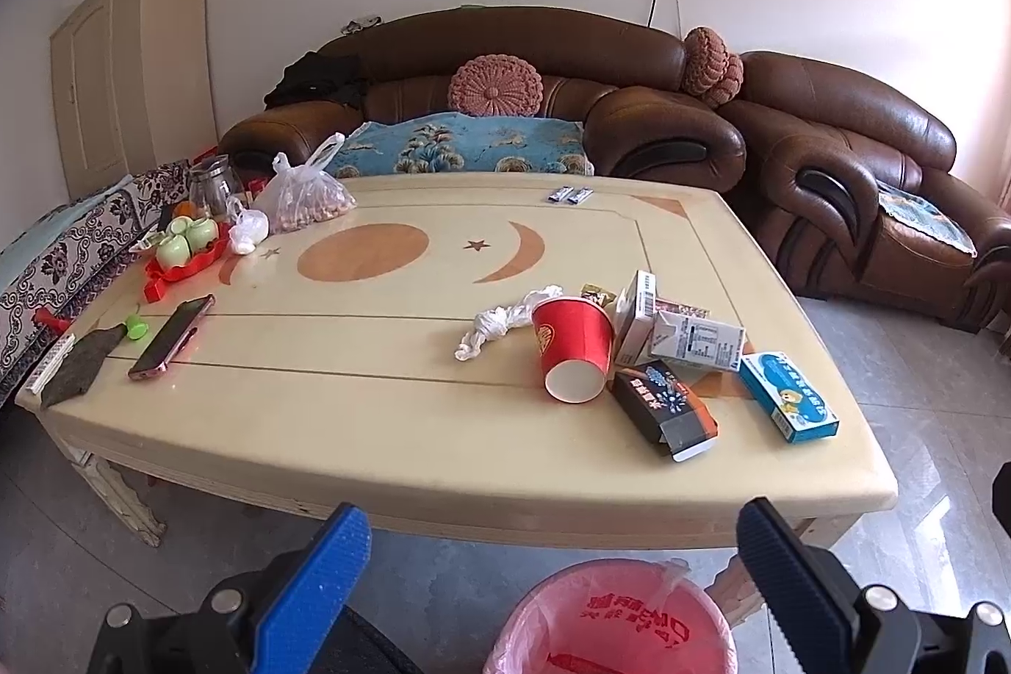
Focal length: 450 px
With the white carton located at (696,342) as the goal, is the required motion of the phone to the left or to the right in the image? right
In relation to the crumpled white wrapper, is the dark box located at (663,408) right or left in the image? right
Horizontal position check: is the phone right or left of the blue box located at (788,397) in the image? left
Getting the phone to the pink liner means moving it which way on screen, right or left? right
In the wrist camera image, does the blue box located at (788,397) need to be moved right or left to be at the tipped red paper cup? left
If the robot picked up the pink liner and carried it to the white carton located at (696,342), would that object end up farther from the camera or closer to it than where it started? closer
